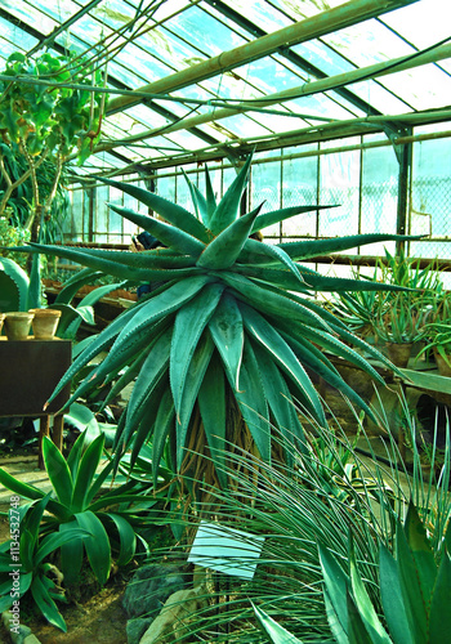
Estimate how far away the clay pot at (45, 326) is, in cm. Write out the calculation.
Edge pixels: (45, 308), (45, 340)
True size ≈ 17.4 cm
Apparent size = 340 - 308 = 32 px
Focal length ≈ 630 px
Depth = focal length · true size / apparent size = 630 · 17.4 / 32 = 342.6 cm
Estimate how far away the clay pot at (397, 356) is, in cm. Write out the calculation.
Edge pixels: (385, 346), (412, 346)
True size ≈ 17.7 cm
Apparent size = 412 - 385 = 27 px
Depth = focal length · true size / apparent size = 630 · 17.7 / 27 = 413.0 cm
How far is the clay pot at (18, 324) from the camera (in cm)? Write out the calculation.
Edge pixels: (4, 325), (31, 325)
True size ≈ 14.7 cm
Apparent size = 31 - 4 = 27 px
Depth = focal length · true size / apparent size = 630 · 14.7 / 27 = 343.0 cm
